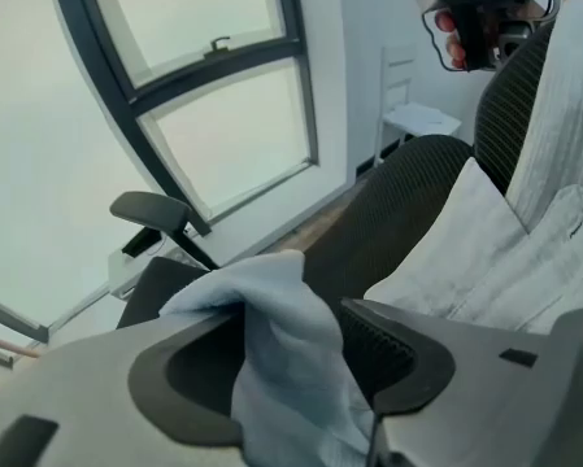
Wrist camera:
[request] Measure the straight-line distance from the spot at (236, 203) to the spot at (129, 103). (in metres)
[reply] approx 0.818 metres
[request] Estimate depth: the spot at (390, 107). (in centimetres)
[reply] The camera is 101.2 centimetres from the spot at (390, 107).
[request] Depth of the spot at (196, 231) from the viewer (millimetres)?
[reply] Roughly 1093 millimetres.
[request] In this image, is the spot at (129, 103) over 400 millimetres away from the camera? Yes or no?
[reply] Yes
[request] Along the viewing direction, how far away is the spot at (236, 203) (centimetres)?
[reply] Somewhere near 122.8 centimetres.
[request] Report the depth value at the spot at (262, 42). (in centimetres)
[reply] Depth: 65.3 centimetres.
